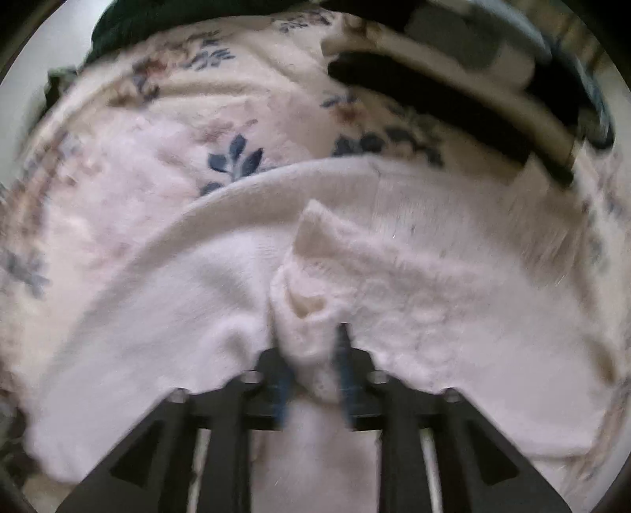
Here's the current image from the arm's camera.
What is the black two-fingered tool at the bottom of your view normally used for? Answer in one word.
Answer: Grasping
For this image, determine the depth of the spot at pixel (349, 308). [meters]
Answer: Around 0.110 m
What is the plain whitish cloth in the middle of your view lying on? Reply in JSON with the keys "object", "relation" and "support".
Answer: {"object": "plain whitish cloth", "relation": "on", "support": "floral-patterned fabric"}
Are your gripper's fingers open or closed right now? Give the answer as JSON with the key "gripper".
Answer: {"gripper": "open"}
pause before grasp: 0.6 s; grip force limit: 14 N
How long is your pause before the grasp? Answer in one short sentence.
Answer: The pause before the grasp is 0.6 s.
